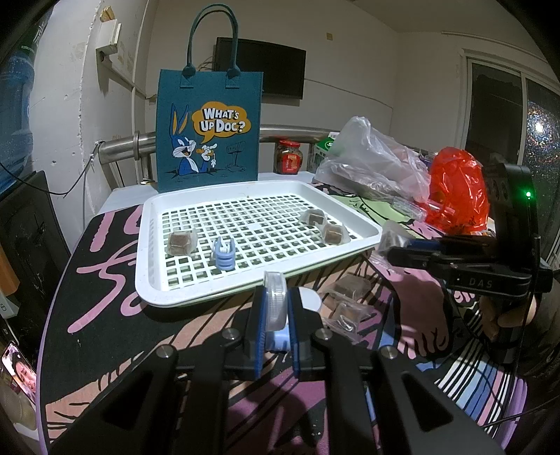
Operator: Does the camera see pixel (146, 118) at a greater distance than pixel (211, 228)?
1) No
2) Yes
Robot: 2
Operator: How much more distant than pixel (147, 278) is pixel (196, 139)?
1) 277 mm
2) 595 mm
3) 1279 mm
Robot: 1
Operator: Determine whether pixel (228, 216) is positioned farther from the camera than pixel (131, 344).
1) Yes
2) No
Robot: 1
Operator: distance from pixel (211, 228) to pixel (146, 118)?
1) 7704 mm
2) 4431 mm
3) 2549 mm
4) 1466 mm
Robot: 4
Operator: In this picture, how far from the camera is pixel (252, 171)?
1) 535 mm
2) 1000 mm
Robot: 1
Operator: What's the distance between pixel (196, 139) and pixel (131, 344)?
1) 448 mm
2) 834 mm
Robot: 1
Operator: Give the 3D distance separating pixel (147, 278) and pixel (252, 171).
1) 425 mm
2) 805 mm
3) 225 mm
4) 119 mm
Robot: 1
